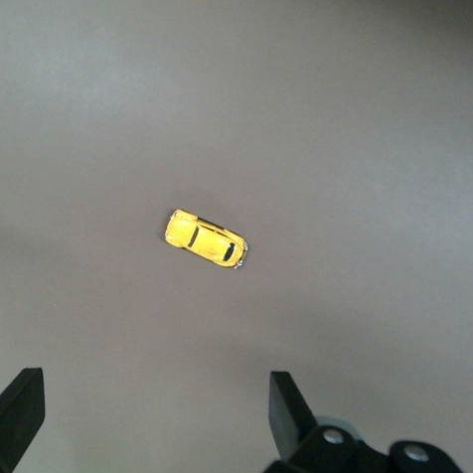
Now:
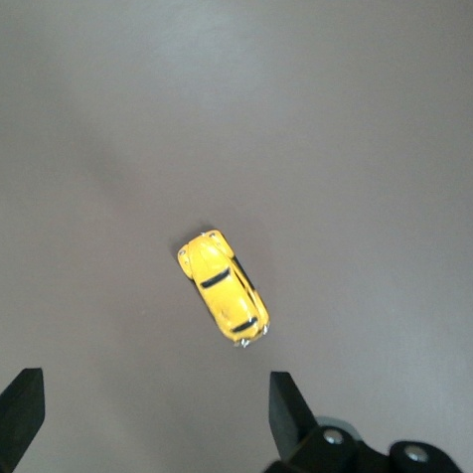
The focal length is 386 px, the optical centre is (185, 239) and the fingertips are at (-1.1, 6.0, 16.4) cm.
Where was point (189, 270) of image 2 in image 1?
[177, 243]
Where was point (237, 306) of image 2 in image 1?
[217, 244]
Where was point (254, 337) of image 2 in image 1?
[242, 256]
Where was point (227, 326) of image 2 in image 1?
[218, 259]
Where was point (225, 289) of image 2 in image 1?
[202, 239]
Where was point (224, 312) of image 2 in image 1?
[210, 252]
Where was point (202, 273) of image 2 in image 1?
[185, 240]
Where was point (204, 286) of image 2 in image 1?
[190, 246]
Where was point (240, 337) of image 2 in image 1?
[234, 261]
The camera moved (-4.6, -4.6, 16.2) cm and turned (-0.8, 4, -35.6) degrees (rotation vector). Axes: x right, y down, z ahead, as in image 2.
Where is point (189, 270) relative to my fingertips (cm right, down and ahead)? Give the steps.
Match in image 1: (177, 243)
Lens distortion: small
Corrected for the turn = (177, 243) rotated by (0.8, -4, 35.6) degrees = (152, 224)
Parallax in y = 224 - 270 = -46 px
Pixels from centre = 224 - 239 = -15 px
Depth = (focal length * move down - pixels from centre * move ahead) / parallax = (386 * (-4.6) - (-15) * 16.2) / (-46) = (-1775.6 - (-243)) / (-46) = -1532.6 / (-46) = 33.3 cm
Right of the camera = (x - centre x) * depth / focal length = (189 - 185) * 33.3 / 386 = 0.3 cm
Down from the camera = (y - centre y) * depth / focal length = (270 - 239) * 33.3 / 386 = 2.7 cm
Offset = (right, down, depth) - fingertips = (0.3, 2.7, 33.3) - (-1.1, 6.0, 16.4) = (1.4, -3.3, 16.9) cm
Between the fingers? no
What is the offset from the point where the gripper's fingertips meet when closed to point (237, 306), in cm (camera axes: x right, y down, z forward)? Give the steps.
Match in image 1: (217, 244)
Lens distortion: small
Corrected for the turn = (217, 244) rotated by (0.8, -4, 35.6) degrees = (184, 248)
Parallax in y = 248 - 306 = -58 px
Pixels from centre = 248 - 239 = 9 px
Depth = (focal length * move down - pixels from centre * move ahead) / parallax = (386 * (-4.6) - 9 * 16.2) / (-58) = (-1775.6 - 145.8) / (-58) = -1921.4 / (-58) = 33.1 cm
Right of the camera = (x - centre x) * depth / focal length = (237 - 185) * 33.1 / 386 = 4.5 cm
Down from the camera = (y - centre y) * depth / focal length = (306 - 239) * 33.1 / 386 = 5.7 cm
Offset = (right, down, depth) - fingertips = (4.5, 5.7, 33.1) - (-1.1, 6.0, 16.4) = (5.6, -0.3, 16.7) cm
Between the fingers? no
